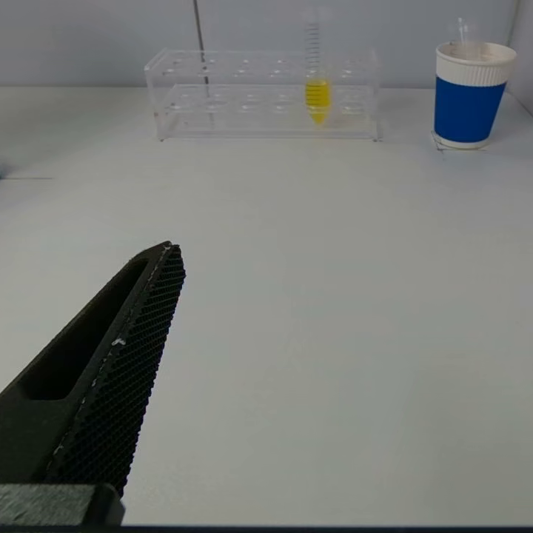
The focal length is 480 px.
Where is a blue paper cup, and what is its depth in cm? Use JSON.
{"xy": [474, 64], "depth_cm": 44.1}
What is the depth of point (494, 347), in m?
0.286
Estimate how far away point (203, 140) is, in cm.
51.7
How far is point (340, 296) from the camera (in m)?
0.321
